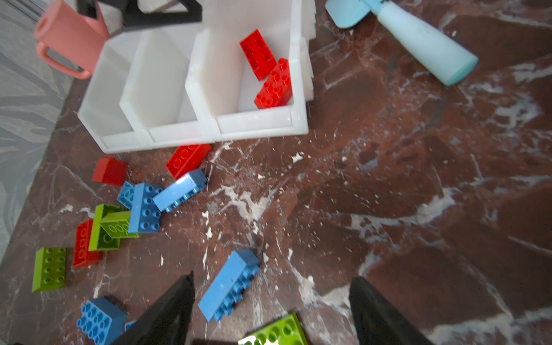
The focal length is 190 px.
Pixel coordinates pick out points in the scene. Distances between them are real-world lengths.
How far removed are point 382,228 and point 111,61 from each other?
48.6cm

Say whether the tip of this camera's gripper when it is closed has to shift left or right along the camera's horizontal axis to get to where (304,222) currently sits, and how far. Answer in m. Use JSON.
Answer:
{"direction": "right", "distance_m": 0.039}

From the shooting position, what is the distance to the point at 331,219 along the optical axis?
19.6cm

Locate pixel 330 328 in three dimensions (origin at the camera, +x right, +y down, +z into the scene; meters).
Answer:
(0.055, 0.128, 0.172)

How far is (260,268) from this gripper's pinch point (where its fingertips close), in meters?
0.126

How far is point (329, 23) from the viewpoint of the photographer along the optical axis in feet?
0.853

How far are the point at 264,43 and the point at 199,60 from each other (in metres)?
0.093

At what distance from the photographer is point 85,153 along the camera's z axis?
43.3cm

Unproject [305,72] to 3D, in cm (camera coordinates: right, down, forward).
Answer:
(3.5, -9.0, 18.5)

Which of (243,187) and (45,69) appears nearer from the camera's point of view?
(243,187)

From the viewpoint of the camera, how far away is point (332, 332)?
17.1cm

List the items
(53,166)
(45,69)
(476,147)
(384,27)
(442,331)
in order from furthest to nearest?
1. (45,69)
2. (53,166)
3. (384,27)
4. (476,147)
5. (442,331)

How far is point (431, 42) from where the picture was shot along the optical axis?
17.9cm

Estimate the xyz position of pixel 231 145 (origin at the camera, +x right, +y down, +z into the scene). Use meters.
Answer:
(-0.051, -0.036, 0.272)

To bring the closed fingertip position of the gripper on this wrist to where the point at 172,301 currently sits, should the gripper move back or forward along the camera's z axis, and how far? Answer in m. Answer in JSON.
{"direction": "back", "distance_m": 0.020}

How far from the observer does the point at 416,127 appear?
0.616 feet

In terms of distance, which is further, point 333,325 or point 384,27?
point 384,27

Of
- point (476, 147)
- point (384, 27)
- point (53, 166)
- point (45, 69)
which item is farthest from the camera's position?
point (45, 69)

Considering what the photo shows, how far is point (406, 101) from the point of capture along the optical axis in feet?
0.648

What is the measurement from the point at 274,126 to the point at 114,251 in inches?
12.49

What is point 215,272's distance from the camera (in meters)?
0.231

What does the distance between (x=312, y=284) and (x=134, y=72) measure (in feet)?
1.105

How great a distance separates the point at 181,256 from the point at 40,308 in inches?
13.22

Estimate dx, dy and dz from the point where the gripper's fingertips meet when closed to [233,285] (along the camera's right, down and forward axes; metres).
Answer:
(-0.033, 0.050, 0.092)

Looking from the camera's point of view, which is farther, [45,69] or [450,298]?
[45,69]

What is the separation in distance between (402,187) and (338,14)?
20.5 centimetres

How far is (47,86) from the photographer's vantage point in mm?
588
